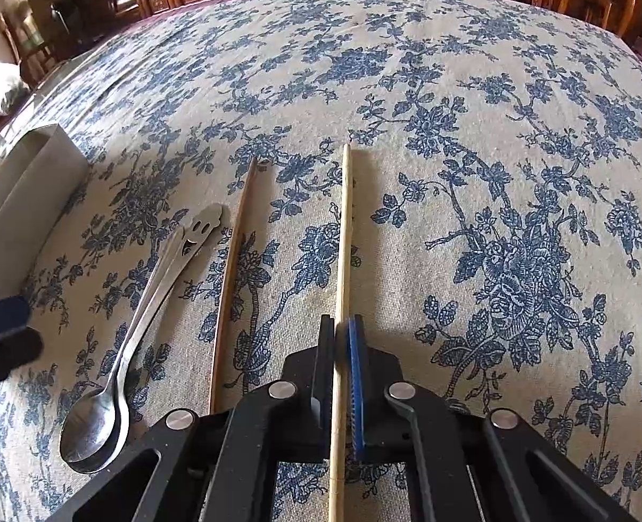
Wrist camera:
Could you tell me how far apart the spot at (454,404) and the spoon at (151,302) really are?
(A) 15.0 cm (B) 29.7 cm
A
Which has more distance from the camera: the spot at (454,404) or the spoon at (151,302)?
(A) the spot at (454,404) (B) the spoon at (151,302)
B
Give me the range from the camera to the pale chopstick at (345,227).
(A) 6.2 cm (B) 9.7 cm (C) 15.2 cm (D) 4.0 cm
C
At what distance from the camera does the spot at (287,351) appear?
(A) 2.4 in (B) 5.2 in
B
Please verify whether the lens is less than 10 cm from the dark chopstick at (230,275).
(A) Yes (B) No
B
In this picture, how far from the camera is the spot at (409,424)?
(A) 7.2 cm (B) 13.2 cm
A
